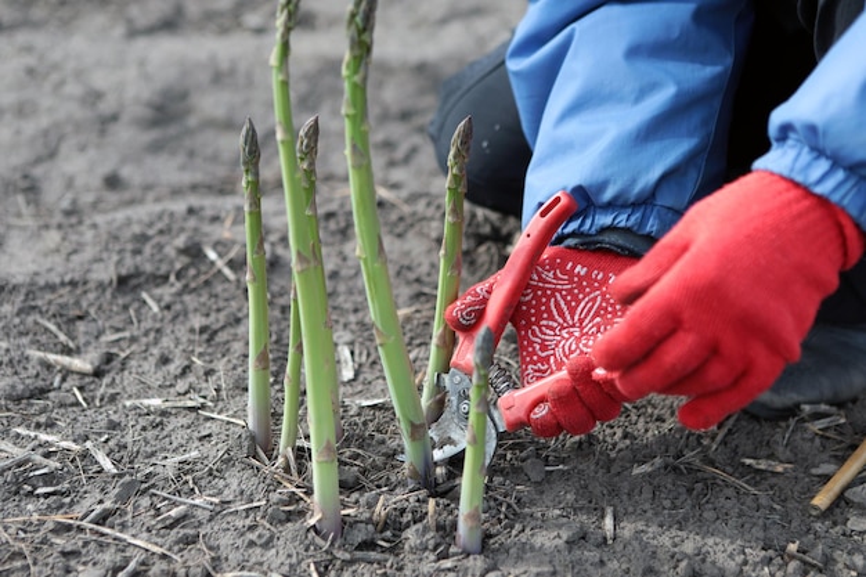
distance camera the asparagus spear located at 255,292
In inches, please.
41.4 inches
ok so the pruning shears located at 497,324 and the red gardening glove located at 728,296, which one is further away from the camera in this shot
the pruning shears
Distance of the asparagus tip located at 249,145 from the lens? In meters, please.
1.014 meters
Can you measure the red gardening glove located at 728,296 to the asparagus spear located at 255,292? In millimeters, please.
314 millimeters
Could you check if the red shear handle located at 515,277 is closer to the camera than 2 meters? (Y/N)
Y
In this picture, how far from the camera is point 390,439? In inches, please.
43.9 inches
